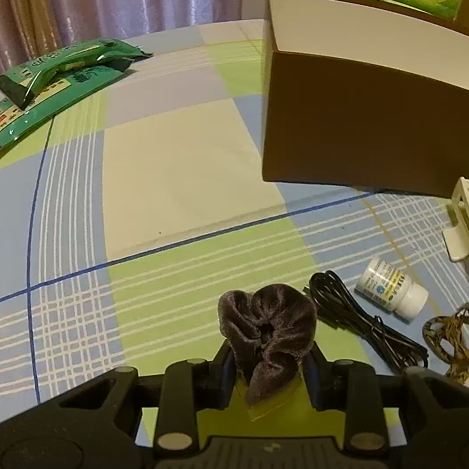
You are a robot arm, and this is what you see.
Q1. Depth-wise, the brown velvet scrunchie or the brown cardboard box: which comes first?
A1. the brown velvet scrunchie

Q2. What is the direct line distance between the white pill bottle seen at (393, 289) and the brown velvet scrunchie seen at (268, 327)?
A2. 4.0 in

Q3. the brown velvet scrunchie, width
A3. 1.4 in

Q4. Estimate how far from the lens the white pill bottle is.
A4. 7.9 in

